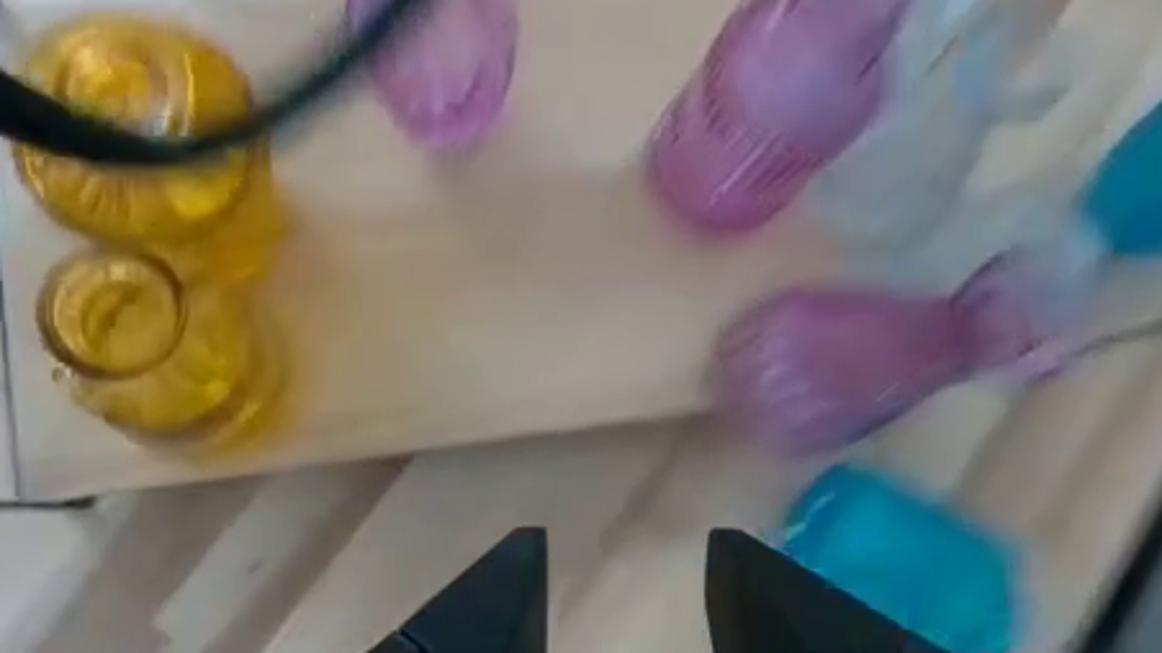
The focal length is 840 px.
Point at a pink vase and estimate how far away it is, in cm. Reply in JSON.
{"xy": [772, 109], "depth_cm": 27.4}
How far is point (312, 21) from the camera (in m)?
0.342
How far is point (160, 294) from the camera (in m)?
0.218
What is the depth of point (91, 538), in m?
0.346
